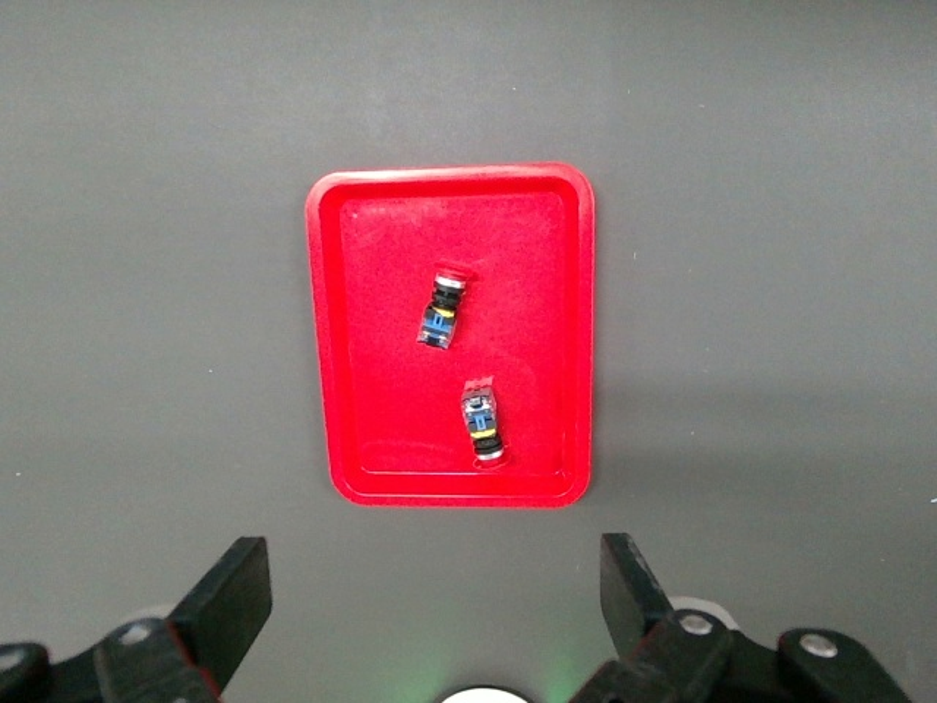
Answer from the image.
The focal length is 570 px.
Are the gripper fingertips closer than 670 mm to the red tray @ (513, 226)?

Yes.

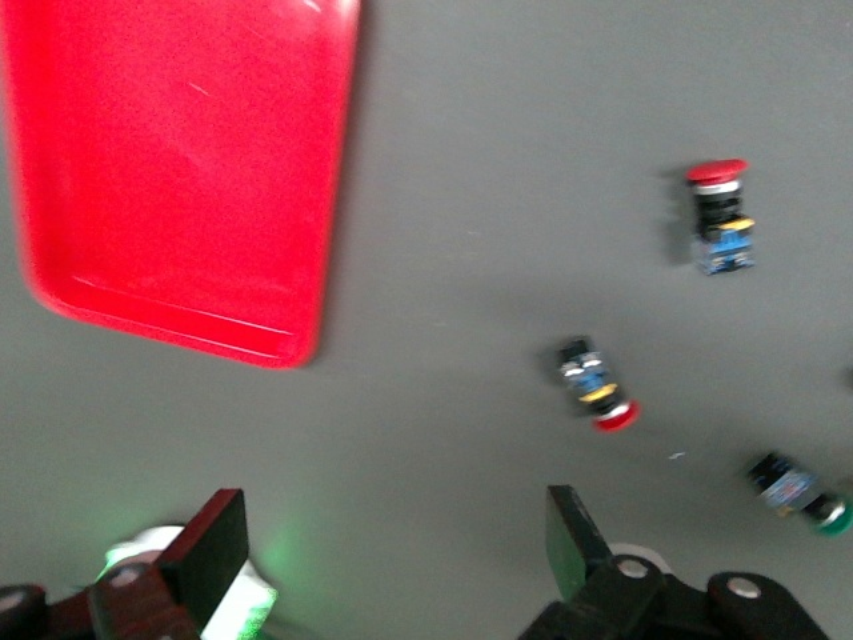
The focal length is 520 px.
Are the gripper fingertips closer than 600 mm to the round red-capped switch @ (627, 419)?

Yes.

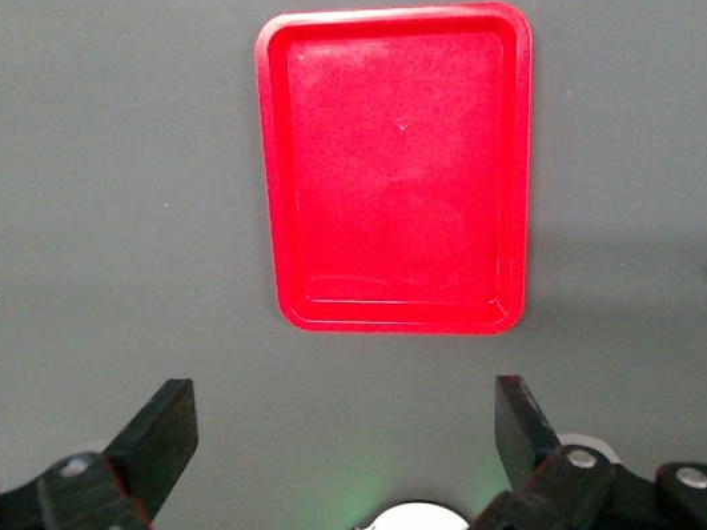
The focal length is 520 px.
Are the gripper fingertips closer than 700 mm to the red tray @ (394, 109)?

Yes.

